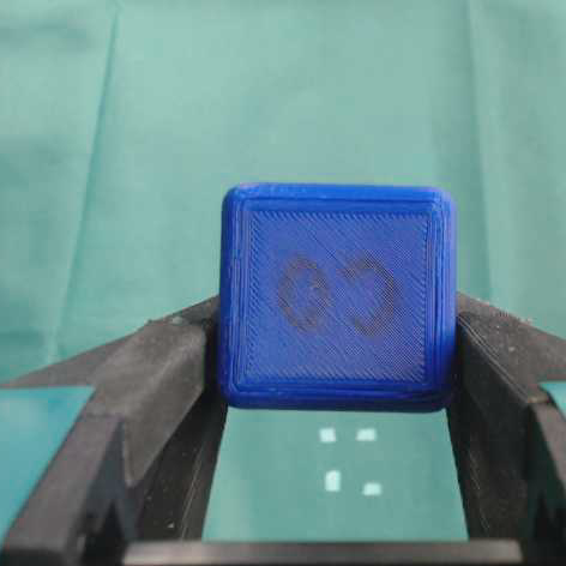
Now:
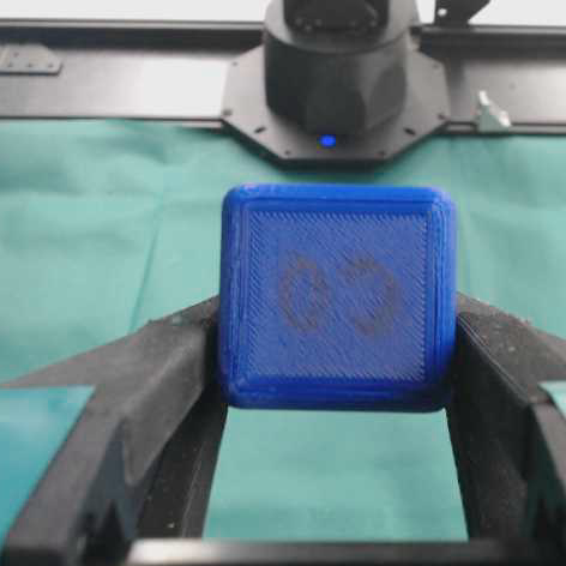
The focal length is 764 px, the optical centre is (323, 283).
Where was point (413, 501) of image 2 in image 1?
hidden
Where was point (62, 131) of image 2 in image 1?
out of view
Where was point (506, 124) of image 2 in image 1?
out of view
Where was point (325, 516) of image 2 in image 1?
hidden
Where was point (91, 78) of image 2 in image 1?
out of view
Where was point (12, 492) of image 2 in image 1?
on the gripper
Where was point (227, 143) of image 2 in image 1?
out of view
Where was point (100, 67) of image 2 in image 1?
out of view
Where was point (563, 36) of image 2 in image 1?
out of view
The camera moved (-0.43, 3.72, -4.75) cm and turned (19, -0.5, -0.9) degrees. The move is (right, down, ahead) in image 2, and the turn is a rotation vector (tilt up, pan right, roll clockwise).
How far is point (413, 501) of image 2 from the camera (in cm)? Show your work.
In image 1: hidden, so can't triangulate
Estimated depth ~ 43.3 cm
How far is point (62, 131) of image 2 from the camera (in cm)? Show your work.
In image 1: out of view, so can't triangulate
Estimated depth ~ 64.8 cm
